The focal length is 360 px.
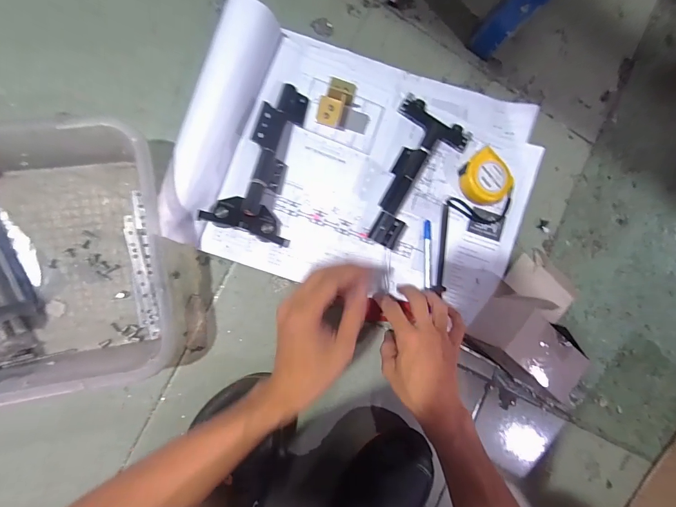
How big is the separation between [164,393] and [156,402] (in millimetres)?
14

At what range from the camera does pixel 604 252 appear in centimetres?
55.6

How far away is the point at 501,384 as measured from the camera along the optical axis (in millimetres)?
528

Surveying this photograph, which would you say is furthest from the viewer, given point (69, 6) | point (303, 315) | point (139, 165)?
point (69, 6)

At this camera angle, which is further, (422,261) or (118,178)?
(422,261)

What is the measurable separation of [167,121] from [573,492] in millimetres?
772

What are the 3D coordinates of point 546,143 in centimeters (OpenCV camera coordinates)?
(30.7, -16.2, 53.1)

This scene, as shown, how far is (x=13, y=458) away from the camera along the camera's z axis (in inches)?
16.00

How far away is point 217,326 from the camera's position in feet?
1.501

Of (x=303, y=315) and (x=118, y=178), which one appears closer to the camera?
(x=303, y=315)

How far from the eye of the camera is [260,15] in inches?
16.61

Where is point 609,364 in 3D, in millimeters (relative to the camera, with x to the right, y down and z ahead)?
(423, 173, 561)

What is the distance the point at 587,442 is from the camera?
0.551 metres

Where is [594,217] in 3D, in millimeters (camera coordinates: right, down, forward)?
(385, -55, 543)

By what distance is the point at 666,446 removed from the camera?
56.5 cm

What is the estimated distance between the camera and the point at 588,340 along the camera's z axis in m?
0.553

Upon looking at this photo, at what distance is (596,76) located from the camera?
1.754 feet

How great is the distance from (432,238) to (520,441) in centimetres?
33.0

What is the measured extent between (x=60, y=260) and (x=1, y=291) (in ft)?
0.197

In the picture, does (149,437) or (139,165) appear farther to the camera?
(149,437)

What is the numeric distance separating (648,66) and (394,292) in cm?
52.6

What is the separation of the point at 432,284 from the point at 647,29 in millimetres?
510

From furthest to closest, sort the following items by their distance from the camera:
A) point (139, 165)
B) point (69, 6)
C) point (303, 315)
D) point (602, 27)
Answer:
point (602, 27), point (69, 6), point (139, 165), point (303, 315)
